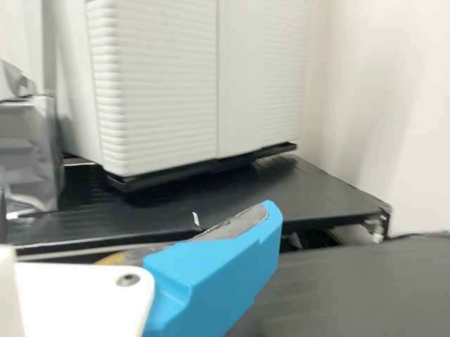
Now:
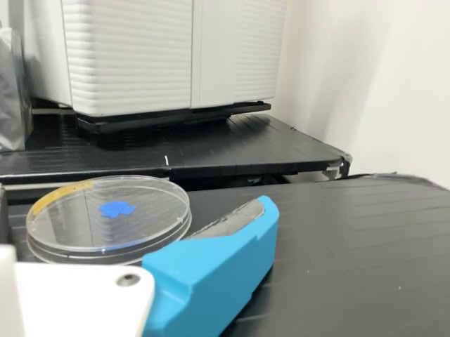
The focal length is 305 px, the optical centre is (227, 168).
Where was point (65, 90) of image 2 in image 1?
[96, 149]
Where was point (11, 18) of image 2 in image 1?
[45, 79]
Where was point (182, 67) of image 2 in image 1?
[208, 120]
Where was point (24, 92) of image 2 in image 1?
[57, 151]
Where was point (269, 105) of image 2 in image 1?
[295, 145]
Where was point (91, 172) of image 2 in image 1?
[121, 237]
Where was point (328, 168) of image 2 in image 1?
[366, 221]
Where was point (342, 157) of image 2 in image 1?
[381, 209]
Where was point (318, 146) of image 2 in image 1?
[353, 194]
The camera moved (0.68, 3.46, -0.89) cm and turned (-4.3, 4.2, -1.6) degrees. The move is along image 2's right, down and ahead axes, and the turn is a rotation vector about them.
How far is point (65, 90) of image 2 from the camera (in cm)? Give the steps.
Same point in image 1: (96, 149)
Lens distortion: small
Without the rotation = (96, 149) rotated by (4.3, -4.2, 1.6) degrees = (68, 121)
Parallax in y = 121 - 90 = 31 px
Pixels from centre = 121 - 168 = -47 px
Depth = (focal length × move down - pixels from centre × move ahead) / parallax = (305 × 3.46 - (-47) × (-0.89)) / 31 = (1055.3 - 41.83) / 31 = 1013.47 / 31 = 32.7 cm
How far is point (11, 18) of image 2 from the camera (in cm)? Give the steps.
Same point in image 1: (45, 79)
Lens distortion: small
Without the rotation = (45, 79) rotated by (4.3, -4.2, 1.6) degrees = (11, 43)
Parallax in y = 43 - 18 = 25 px
Pixels from centre = 43 - 168 = -125 px
Depth = (focal length × move down - pixels from centre × move ahead) / parallax = (305 × 3.46 - (-125) × (-0.89)) / 25 = (1055.3 - 111.25) / 25 = 944.05 / 25 = 37.8 cm
